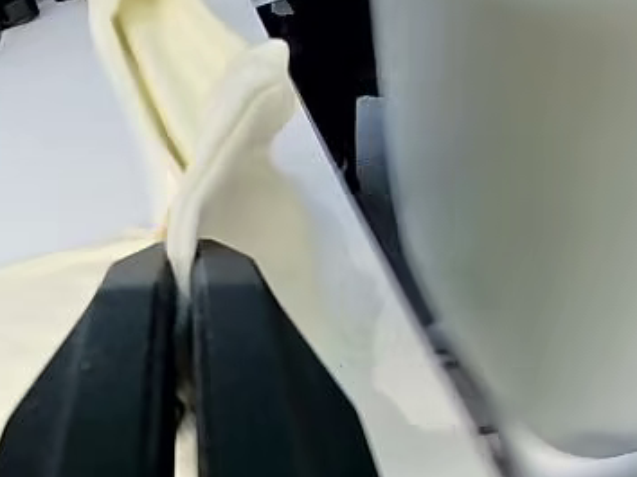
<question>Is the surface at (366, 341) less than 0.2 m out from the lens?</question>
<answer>No</answer>
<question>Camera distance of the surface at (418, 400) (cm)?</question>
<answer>That's 28.4 cm.</answer>
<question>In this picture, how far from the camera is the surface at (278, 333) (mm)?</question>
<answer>About 67 mm.</answer>
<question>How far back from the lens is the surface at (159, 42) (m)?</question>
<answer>0.151 m or so.</answer>
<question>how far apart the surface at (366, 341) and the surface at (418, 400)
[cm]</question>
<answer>About 4.3 cm.</answer>
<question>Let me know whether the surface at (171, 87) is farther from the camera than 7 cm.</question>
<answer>Yes</answer>
